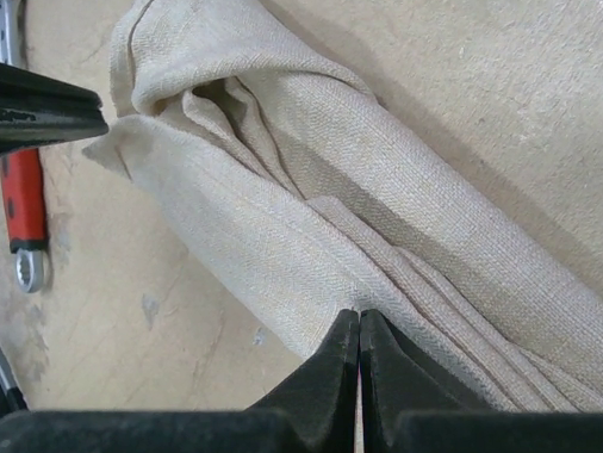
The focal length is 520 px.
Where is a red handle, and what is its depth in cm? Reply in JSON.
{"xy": [19, 168], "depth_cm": 32.9}
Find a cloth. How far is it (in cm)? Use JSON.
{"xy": [328, 217], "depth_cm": 15.4}
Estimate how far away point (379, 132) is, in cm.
14.7
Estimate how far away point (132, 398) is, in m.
0.28
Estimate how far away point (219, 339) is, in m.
0.23
